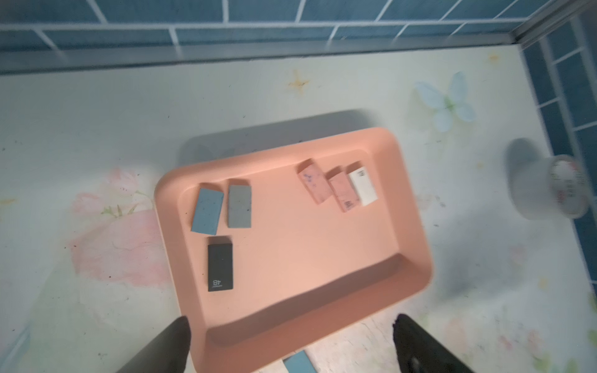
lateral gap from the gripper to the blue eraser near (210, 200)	Left by 0.088 m.
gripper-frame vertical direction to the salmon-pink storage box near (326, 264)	Down.
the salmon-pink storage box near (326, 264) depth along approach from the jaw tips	0.134 m.
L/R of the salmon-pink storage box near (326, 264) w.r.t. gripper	Right.
